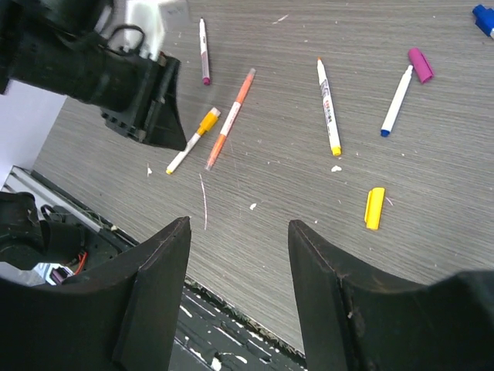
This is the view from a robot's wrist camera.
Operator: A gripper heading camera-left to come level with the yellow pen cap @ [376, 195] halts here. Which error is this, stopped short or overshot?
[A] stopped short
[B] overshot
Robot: B
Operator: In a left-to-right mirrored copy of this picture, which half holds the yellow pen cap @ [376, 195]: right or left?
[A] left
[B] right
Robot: A
